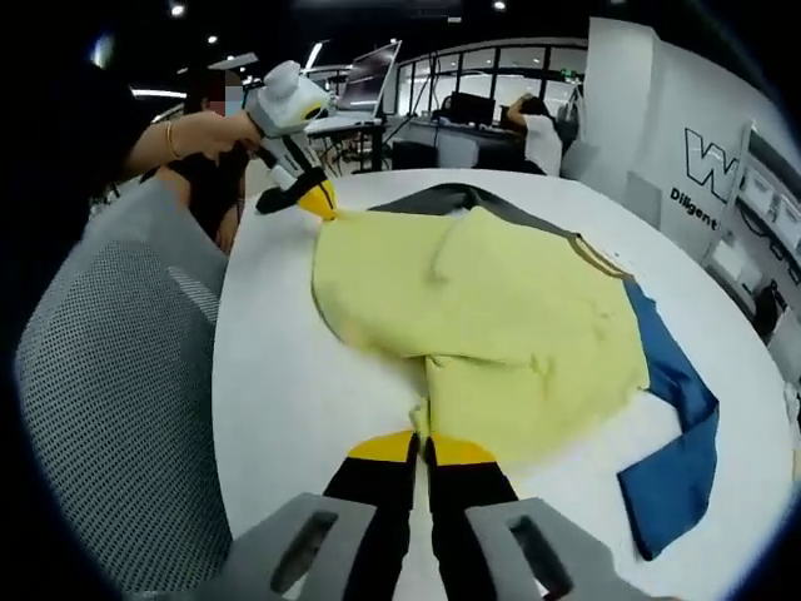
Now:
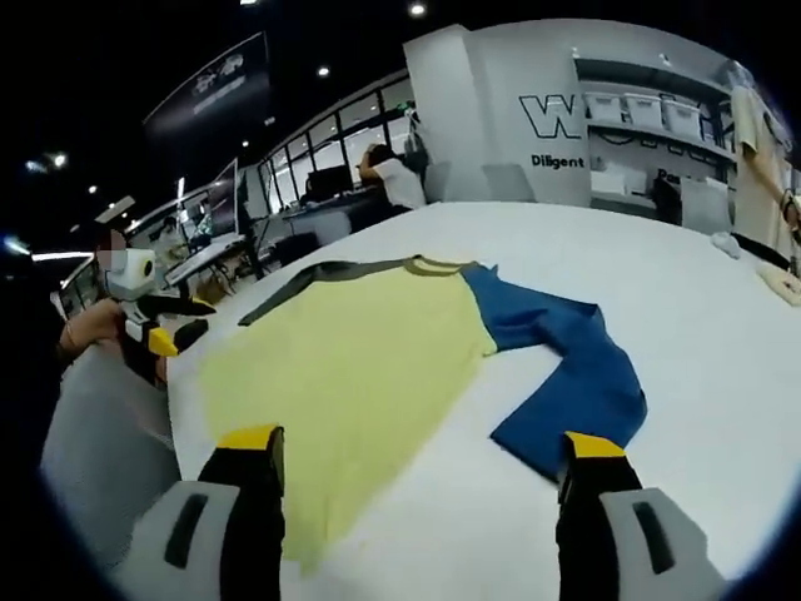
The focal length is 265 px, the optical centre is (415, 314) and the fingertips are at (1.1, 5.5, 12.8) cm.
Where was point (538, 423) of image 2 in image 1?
[648, 484]
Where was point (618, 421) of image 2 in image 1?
[685, 516]
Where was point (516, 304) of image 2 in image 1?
[667, 353]
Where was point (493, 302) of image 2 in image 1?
[652, 336]
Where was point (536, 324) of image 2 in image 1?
[679, 387]
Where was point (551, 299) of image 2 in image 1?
[691, 370]
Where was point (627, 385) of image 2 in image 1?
[704, 491]
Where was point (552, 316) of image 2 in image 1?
[690, 387]
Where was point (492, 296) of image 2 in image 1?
[651, 328]
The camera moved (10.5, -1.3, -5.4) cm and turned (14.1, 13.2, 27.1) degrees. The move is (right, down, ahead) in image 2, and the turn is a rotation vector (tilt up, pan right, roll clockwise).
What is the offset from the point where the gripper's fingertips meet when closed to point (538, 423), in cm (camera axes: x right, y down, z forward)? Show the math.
In image 1: (648, 484)
Lens distortion: too large to triangulate
Estimated depth: about 17.0 cm
Right of the camera: about 9.2 cm
Down from the camera: about 8.2 cm
From the fingertips = (right, down, depth) - fingertips = (9.2, 8.2, 17.0) - (1.1, 5.5, 12.8) = (8.1, 2.7, 4.2) cm
Between the fingers? no
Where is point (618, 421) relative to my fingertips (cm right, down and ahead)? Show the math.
In image 1: (685, 516)
Lens distortion: too large to triangulate
Estimated depth: about 14.6 cm
Right of the camera: about 15.6 cm
Down from the camera: about 8.3 cm
From the fingertips = (right, down, depth) - fingertips = (15.6, 8.3, 14.6) - (1.1, 5.5, 12.8) = (14.5, 2.8, 1.8) cm
Between the fingers? no
